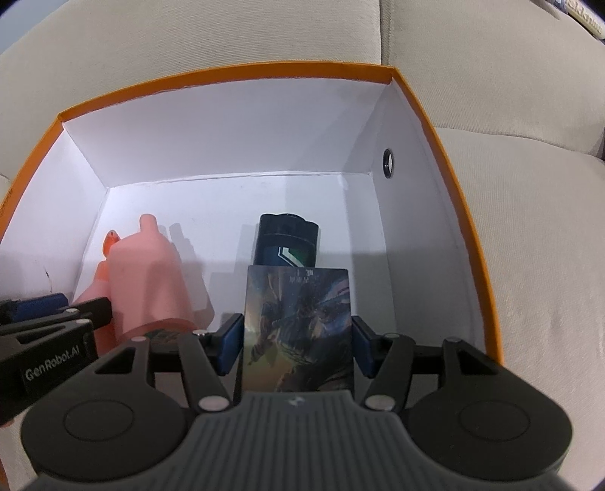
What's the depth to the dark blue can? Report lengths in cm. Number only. 18.7
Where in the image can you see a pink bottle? [147, 280]
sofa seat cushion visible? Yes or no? yes
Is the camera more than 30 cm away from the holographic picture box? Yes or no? no
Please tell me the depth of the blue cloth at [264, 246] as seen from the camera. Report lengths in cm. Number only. can't see any blue cloth
